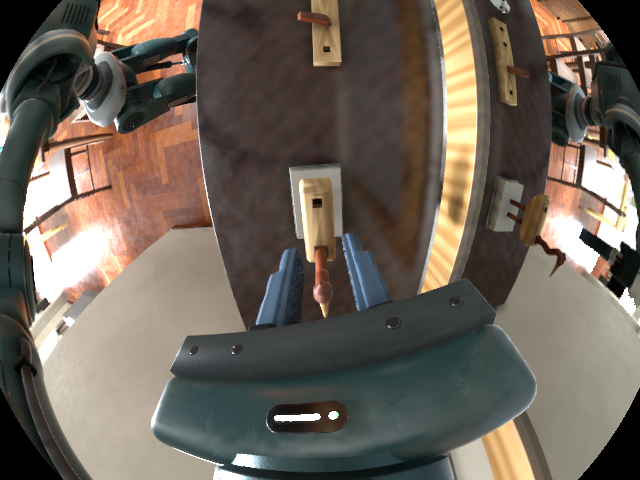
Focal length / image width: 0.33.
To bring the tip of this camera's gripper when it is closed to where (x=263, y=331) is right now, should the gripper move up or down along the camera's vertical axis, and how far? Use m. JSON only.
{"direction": "down", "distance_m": 0.022}

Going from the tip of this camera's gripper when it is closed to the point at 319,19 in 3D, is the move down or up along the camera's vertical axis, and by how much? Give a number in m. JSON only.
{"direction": "up", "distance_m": 0.343}

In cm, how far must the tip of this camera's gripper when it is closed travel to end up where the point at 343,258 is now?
28.5

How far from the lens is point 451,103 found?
232 mm

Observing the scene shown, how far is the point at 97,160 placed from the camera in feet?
3.443

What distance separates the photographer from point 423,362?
4.0 centimetres

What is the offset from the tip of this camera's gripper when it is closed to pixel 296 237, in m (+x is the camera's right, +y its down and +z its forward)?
(-0.047, -0.014, 0.257)

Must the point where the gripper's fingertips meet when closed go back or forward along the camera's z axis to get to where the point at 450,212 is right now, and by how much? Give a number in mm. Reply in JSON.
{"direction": "forward", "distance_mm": 137}

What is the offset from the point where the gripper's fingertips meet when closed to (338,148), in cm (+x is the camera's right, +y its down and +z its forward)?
(3.0, -16.4, 18.4)

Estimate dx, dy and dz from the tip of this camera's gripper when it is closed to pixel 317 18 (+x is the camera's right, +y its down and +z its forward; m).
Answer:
(-0.006, -0.343, 0.042)

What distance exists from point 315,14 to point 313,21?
0.044ft

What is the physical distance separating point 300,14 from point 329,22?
0.164ft

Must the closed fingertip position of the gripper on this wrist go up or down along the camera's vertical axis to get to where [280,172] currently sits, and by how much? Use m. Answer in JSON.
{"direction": "up", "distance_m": 0.127}

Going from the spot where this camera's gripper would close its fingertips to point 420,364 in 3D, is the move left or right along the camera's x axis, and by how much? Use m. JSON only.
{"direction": "right", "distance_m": 0.022}

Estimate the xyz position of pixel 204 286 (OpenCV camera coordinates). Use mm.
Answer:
(-455, 183, 738)

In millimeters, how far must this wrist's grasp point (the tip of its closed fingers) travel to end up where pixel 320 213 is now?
104

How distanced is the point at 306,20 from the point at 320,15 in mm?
23

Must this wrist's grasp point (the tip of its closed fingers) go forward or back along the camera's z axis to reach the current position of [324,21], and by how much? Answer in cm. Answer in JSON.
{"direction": "forward", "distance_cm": 5.0}

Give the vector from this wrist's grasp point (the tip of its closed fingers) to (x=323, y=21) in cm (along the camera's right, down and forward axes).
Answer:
(0.4, -34.6, 5.0)

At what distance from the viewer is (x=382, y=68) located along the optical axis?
0.884 feet
